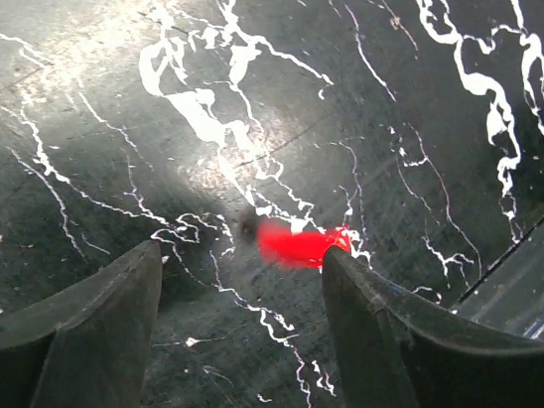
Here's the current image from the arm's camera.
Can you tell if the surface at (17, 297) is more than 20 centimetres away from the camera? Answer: no
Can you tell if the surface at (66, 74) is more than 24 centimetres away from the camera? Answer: no
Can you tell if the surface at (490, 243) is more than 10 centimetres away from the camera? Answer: yes
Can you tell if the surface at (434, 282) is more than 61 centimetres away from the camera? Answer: no
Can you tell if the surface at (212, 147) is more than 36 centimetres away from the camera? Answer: no
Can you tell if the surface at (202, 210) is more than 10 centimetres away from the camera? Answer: yes
